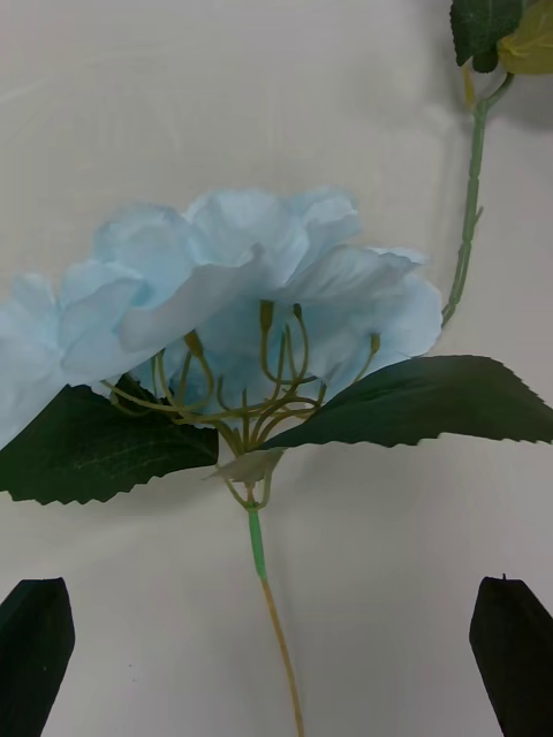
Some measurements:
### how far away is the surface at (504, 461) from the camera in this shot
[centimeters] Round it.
25 cm

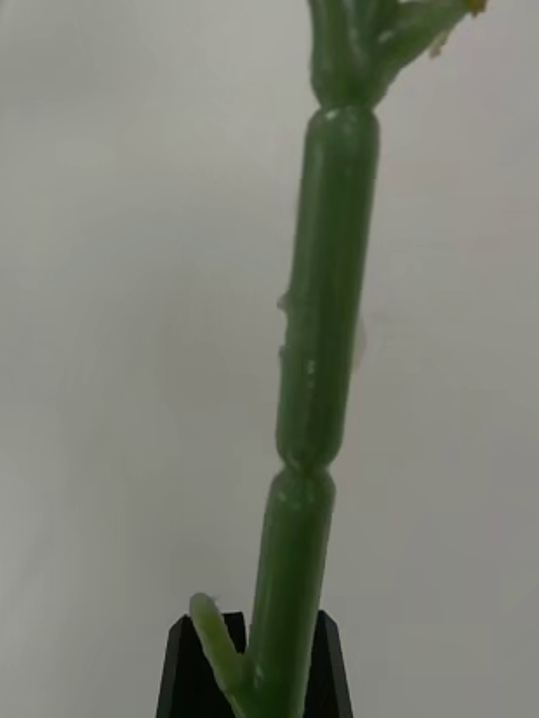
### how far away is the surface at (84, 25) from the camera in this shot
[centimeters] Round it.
54 cm

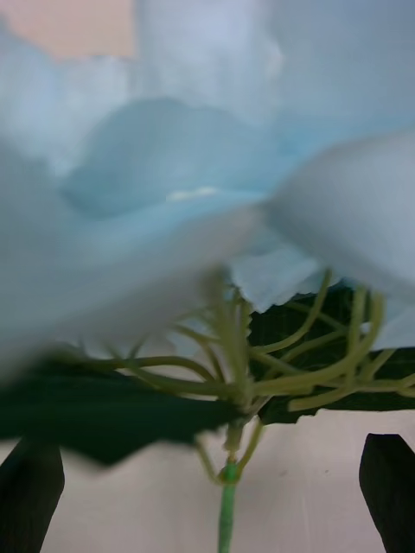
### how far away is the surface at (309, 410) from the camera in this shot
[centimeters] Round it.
13 cm

